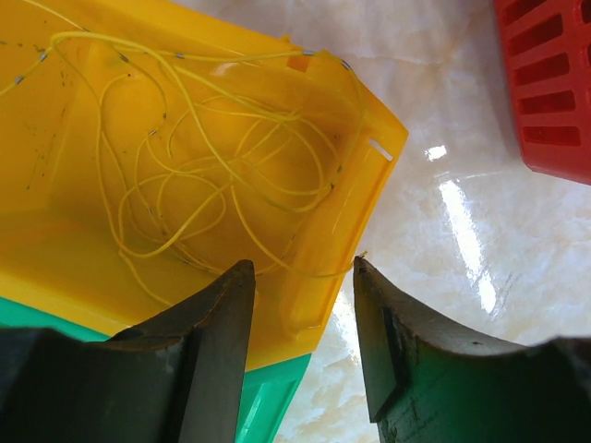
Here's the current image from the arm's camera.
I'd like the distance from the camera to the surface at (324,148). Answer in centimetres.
That's 19.3 centimetres.
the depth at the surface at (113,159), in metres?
I'd say 0.199 metres.
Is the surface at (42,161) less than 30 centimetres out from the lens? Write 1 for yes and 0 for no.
1
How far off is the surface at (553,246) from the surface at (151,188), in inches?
About 9.2 inches, straight-line.
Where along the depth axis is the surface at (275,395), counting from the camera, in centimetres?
It's about 17.6 centimetres away.
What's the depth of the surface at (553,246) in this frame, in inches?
Close to 8.3 inches.
